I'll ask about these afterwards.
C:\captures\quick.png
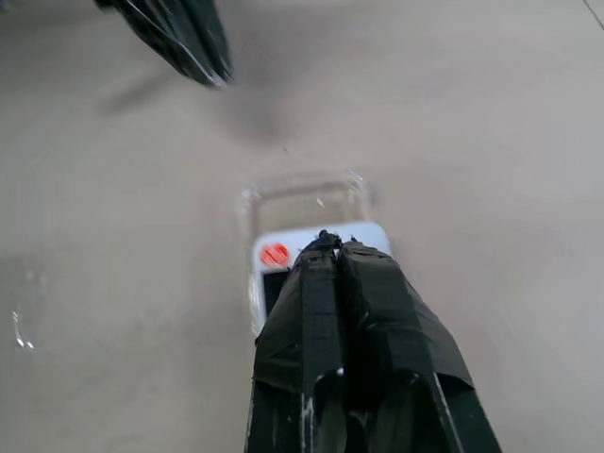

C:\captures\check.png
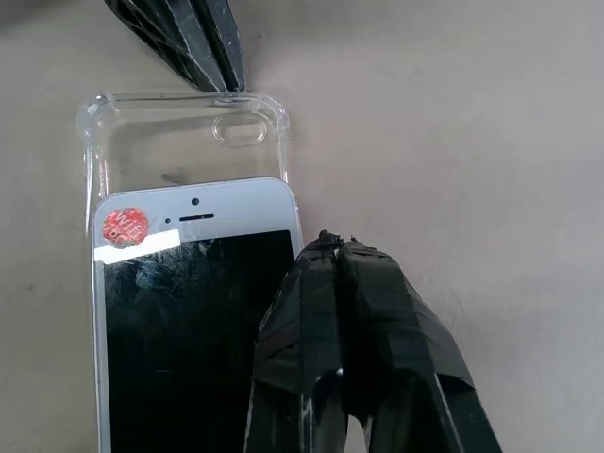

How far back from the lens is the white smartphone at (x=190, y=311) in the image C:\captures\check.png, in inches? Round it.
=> 4
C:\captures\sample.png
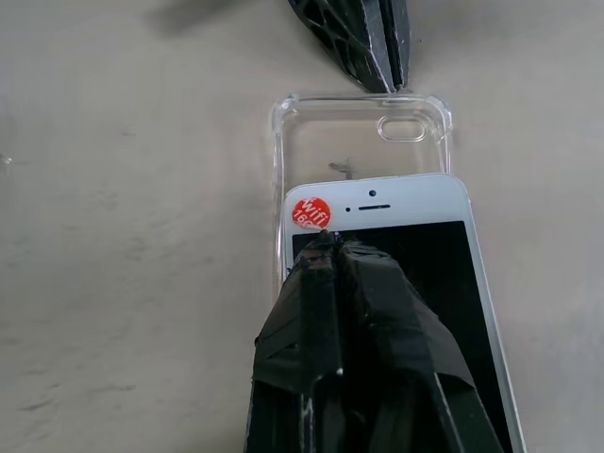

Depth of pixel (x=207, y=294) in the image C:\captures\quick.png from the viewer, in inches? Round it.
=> 6
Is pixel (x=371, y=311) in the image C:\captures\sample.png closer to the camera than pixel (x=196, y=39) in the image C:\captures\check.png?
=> Yes.
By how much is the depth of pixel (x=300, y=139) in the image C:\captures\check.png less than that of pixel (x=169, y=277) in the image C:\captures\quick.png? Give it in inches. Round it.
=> 2
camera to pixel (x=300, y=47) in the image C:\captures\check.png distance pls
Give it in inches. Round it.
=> 5
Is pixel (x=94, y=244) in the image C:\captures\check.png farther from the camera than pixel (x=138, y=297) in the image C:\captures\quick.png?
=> No.
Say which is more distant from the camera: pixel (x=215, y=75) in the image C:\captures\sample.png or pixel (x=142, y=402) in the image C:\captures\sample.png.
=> pixel (x=215, y=75) in the image C:\captures\sample.png
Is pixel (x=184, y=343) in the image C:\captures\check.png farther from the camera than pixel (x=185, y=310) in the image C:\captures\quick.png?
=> No.
